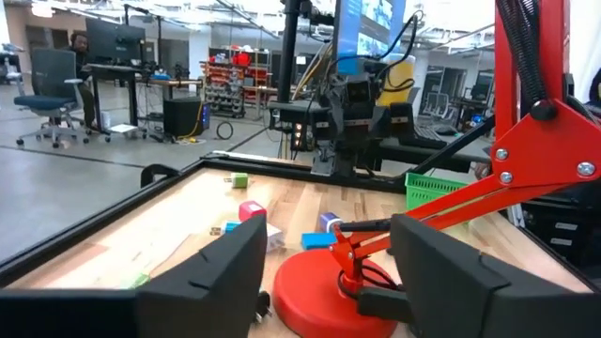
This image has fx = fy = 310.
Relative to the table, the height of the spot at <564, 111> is 253 mm.
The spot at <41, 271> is 0 mm above the table.
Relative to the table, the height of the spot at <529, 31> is 291 mm.
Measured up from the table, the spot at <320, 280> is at 33 mm.
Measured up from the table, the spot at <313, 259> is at 33 mm.
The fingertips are 206 mm off the table.
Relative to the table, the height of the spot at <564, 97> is 259 mm.
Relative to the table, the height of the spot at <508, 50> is 282 mm.
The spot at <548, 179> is 216 mm above the table.
